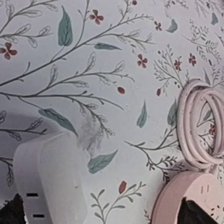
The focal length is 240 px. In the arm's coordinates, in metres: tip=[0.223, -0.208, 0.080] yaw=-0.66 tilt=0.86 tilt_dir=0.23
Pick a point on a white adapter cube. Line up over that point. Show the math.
White adapter cube: at (50, 190)
Going straight down, the gripper lands at: (61, 196)
Gap right in the picture ≈ -0.009 m
Gap up in the picture ≈ 0.005 m
Picture right, in the arm's axes = (cos(yaw), sin(yaw)) = (cos(-0.66), sin(-0.66)) = (0.790, -0.613)
Picture up, in the arm's axes = (-sin(yaw), cos(yaw)) = (0.613, 0.790)
Move = gap right × picture right + gap up × picture up = -0.009 × (0.790, -0.613) + 0.005 × (0.613, 0.790) = (-0.004, 0.009) m
New position = tip + move = (0.223, -0.208) + (-0.004, 0.009) = (0.219, -0.199) m
Distance to move = √((-0.004)² + 0.009²) = 0.010 m
Lined up before the move (within 0.02 m)? 0.010 < 0.02, so yes
